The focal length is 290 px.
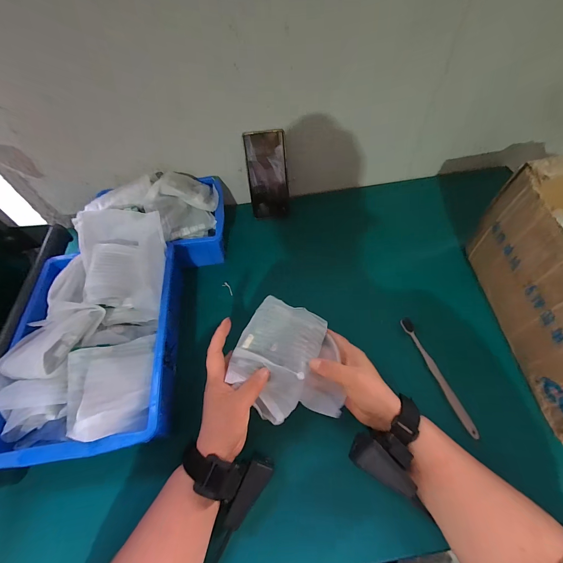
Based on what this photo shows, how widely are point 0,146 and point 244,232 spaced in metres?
0.41

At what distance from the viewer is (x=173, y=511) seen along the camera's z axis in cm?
27.7

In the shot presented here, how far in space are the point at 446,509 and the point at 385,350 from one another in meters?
0.19

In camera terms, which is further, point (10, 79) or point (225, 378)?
point (10, 79)

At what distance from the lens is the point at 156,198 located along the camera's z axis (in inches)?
19.07

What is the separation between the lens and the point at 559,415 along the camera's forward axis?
1.140 ft

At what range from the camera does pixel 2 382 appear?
337 mm

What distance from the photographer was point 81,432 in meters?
0.30

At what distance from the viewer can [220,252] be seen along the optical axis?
0.51 metres

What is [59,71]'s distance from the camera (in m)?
0.46

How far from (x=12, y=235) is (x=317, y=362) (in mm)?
547

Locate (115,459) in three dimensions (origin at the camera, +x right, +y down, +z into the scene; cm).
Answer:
(-21.4, 22.9, 36.7)

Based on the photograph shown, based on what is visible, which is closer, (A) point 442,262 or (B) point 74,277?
(B) point 74,277

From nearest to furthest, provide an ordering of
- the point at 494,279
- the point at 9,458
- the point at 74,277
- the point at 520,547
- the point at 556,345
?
the point at 520,547
the point at 9,458
the point at 556,345
the point at 74,277
the point at 494,279

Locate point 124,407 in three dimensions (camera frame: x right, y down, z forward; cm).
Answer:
(-17.7, 14.3, 32.2)

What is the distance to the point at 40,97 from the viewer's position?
45.5 cm

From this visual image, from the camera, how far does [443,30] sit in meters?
0.44

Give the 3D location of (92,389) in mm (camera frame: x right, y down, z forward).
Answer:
(-207, 119, 314)

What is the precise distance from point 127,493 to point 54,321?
9.14 inches

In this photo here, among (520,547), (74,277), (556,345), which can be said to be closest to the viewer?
(520,547)

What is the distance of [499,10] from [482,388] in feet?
2.14

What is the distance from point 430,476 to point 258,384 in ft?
0.66

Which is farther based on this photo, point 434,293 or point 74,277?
point 434,293
